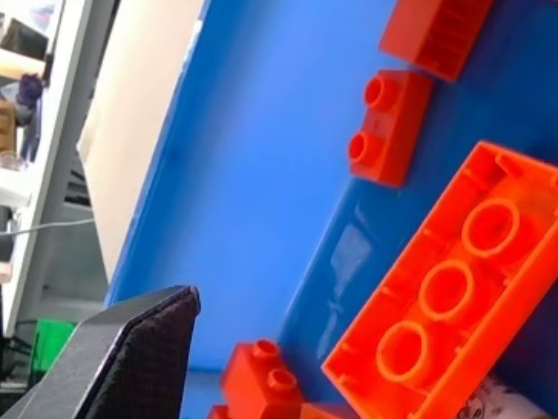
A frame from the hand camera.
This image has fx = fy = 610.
Query: Depth of pixel (321,404) minus depth of the long orange brick at pixel (468,300), in cm? Just the number.
Result: 4.9
Query: Depth of pixel (350,138) minus depth of pixel (184,372), in cm? Just the number.
Result: 10.3
Query: Camera-to-pixel (333,46) range, in cm? Just the number.
Result: 18.4
Query: Could you estimate how far pixel (288,71) is from the camera, in cm? Just the number.
Result: 18.4
Query: How far is it from the long orange brick at pixel (468,300) over to pixel (184,372), in cm? Just the number.
Result: 5.6
Query: From where this photo was taken, how far away is pixel (287,186), in cm? Just the number.
Result: 19.8
Query: In the actual world, pixel (288,71) is how far from pixel (321,404), in cm? Just the number.
Result: 9.7
